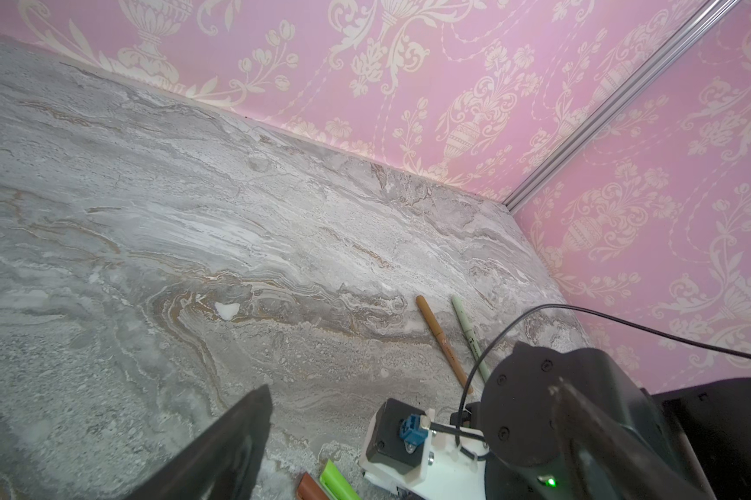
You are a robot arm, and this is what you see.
The gap from the gripper tips to the pale green pen located at x=454, y=299 is around 39 cm.
Measured at the fingertips, my distance to the tan pen located at x=436, y=331 is 33 cm.
